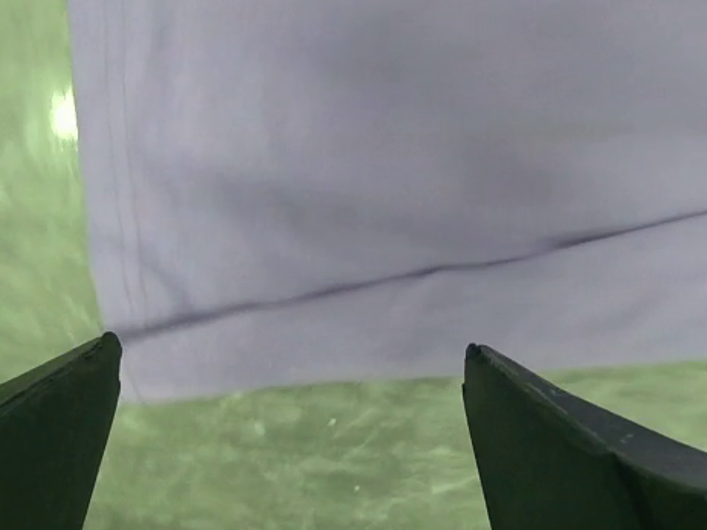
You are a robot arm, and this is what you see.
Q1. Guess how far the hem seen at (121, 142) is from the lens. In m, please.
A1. 0.215 m

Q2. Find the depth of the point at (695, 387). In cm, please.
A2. 28.2 cm

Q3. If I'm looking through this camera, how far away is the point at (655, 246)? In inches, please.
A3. 9.7 in

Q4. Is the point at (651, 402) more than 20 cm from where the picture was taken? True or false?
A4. true

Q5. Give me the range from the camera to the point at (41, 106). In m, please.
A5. 0.209 m

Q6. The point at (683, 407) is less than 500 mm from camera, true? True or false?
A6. true

